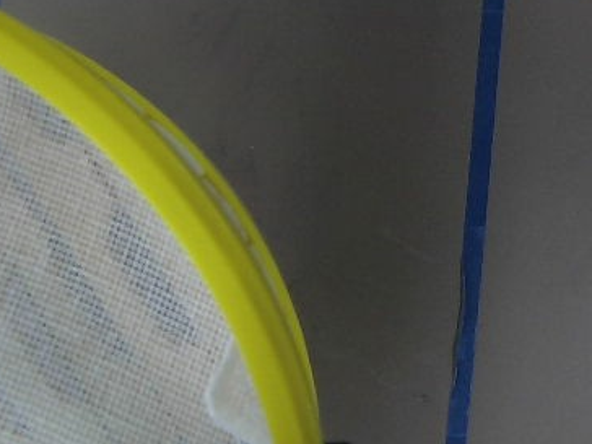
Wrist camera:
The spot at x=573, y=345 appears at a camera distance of 14.7in.
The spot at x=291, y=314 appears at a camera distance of 6.1in.
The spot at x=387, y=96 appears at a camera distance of 14.0in.
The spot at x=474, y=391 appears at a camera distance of 14.7in.
